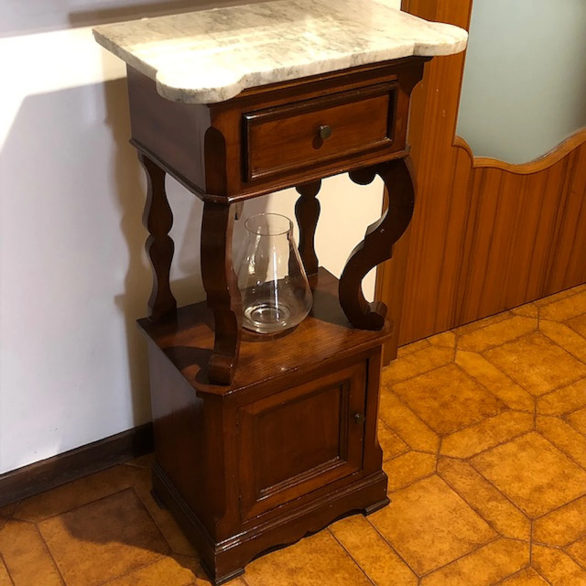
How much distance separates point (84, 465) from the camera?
2100mm

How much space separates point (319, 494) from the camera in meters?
1.90

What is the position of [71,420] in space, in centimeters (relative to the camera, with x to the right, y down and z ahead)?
(-54, 31, 203)

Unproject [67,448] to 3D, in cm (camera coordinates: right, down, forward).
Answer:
(-56, 39, 206)

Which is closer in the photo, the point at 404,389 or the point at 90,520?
the point at 90,520

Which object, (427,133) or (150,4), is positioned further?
(427,133)

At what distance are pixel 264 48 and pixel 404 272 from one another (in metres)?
1.15

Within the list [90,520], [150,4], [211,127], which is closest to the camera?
[211,127]

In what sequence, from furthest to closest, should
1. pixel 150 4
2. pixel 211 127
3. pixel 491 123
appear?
pixel 491 123, pixel 150 4, pixel 211 127

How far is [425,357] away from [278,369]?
1.00 meters

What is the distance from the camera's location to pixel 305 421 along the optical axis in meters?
1.81

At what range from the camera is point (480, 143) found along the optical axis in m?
2.43

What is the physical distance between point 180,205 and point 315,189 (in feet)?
1.04

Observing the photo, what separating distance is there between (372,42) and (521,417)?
1305 millimetres

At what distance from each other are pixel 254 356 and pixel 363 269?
0.98ft

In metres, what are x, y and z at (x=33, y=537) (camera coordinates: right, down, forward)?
(-0.60, 0.57, 1.93)

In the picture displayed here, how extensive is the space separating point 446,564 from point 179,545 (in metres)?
0.61

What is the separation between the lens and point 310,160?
1.46 metres

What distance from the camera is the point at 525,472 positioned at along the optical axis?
214 cm

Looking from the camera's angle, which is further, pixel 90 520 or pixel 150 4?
pixel 90 520

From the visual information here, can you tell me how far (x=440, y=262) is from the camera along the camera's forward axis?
2527mm

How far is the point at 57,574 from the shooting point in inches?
72.3

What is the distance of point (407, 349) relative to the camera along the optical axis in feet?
8.55
